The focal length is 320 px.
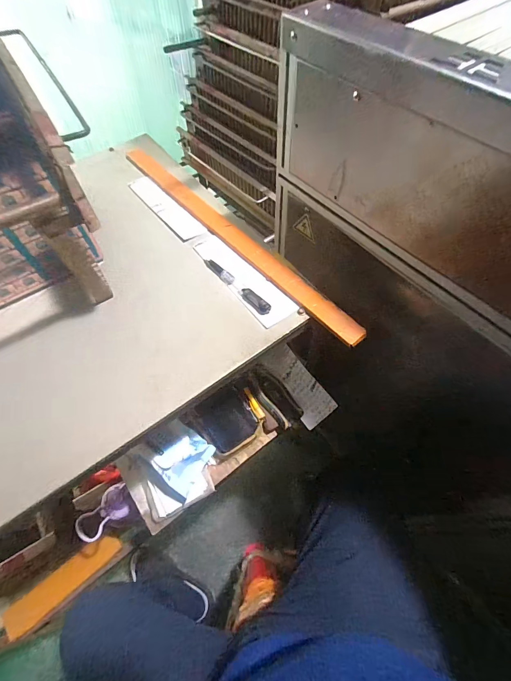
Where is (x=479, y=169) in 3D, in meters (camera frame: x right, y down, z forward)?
(0.201, -0.153, 0.289)

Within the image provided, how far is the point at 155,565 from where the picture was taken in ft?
3.270

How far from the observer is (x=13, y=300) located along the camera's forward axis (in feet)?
1.626

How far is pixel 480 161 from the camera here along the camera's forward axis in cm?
28.6

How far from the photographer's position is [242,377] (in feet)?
2.141

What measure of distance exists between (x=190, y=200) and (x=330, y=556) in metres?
0.645

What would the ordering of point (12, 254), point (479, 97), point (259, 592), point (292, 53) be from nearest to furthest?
1. point (479, 97)
2. point (292, 53)
3. point (12, 254)
4. point (259, 592)

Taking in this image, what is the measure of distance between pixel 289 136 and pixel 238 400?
445mm

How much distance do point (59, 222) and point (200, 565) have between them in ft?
3.471

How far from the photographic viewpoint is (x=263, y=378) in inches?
25.75

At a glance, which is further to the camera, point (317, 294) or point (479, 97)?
point (317, 294)

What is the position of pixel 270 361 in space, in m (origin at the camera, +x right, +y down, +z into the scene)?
(0.030, 0.044, 0.669)

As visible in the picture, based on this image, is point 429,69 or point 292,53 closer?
point 429,69

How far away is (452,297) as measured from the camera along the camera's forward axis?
38.0 cm

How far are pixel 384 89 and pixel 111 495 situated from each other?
77.1 cm

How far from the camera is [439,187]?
32.9 centimetres

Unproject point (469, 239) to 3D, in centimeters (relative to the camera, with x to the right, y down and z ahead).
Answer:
(21.9, -10.3, 33.1)

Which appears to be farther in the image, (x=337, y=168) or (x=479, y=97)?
(x=337, y=168)

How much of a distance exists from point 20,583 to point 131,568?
34.2 cm

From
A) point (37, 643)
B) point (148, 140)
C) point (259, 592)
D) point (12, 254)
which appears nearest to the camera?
point (12, 254)

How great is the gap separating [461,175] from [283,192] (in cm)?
27.5

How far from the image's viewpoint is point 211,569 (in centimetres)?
100.8

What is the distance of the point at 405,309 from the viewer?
530mm
